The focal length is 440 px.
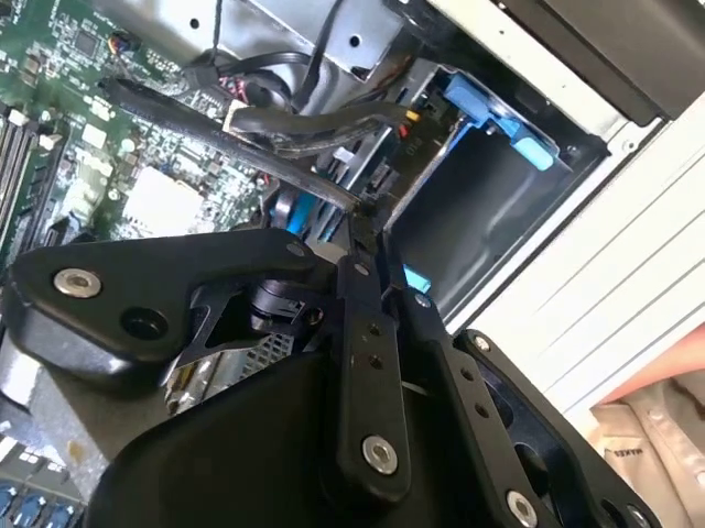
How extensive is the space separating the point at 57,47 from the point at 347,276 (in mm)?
281

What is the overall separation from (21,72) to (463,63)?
11.20 inches

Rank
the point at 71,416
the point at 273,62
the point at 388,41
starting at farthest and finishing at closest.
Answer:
the point at 273,62 → the point at 388,41 → the point at 71,416

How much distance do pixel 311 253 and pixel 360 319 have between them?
0.03m

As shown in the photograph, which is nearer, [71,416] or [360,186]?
[71,416]

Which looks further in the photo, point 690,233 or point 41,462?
point 690,233

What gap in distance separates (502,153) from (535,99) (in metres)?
0.09

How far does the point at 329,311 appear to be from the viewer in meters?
0.10

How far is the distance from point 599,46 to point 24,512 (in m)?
0.43

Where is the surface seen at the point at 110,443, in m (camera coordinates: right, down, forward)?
(-0.034, 0.025, 0.061)

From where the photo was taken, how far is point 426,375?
0.313 feet

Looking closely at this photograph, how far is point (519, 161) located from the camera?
21.7 cm

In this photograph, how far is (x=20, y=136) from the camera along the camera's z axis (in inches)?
11.06

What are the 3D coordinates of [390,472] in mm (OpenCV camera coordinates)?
(6, 30, 63)

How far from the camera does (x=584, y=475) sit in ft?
0.27

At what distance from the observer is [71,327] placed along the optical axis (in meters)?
0.06

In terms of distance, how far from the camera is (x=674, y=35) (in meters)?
0.14

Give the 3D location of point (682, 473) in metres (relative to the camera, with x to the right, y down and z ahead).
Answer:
(0.373, 0.238, 0.487)

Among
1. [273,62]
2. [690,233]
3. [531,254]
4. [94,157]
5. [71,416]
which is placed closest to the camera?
[71,416]

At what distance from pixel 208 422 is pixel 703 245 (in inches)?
16.78

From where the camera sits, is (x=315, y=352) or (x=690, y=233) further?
(x=690, y=233)

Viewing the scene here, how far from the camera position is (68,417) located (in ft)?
0.20

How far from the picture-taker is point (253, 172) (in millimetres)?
307
